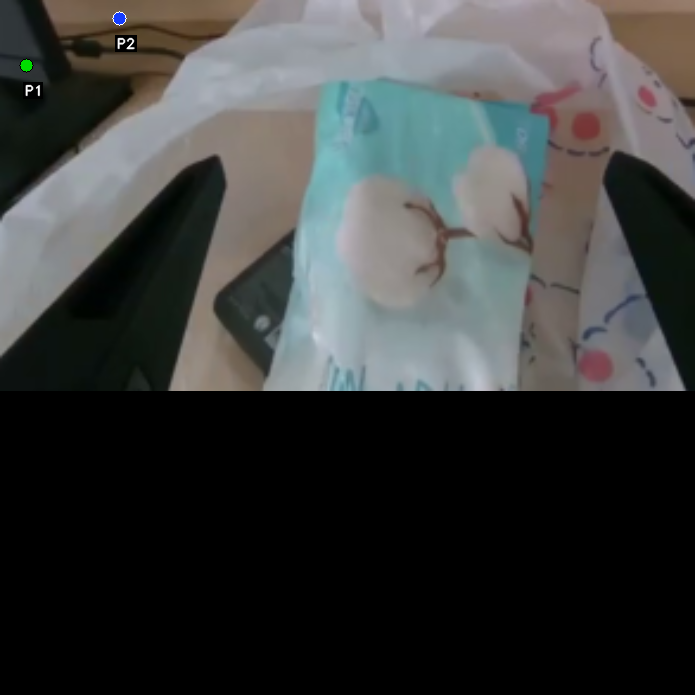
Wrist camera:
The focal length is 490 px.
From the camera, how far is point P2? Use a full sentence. The depth of point P2 is 569 mm.
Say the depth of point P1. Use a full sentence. The depth at point P1 is 311 mm.
